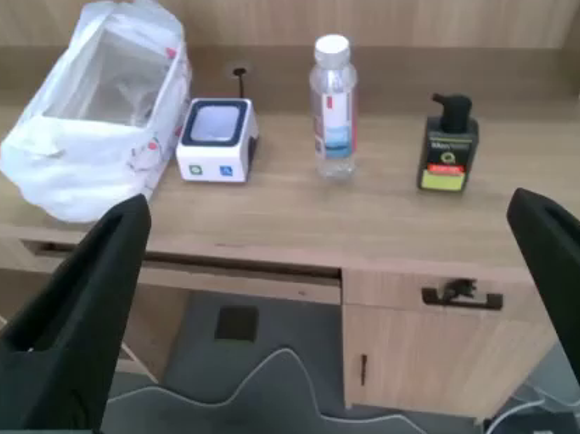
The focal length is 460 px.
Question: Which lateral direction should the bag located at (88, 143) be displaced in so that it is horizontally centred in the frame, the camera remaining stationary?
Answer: right

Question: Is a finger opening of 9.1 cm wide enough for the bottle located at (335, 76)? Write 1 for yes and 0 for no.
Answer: 1

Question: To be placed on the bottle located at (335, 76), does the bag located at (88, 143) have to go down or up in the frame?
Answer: up

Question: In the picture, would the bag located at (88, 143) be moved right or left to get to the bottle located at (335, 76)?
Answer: right

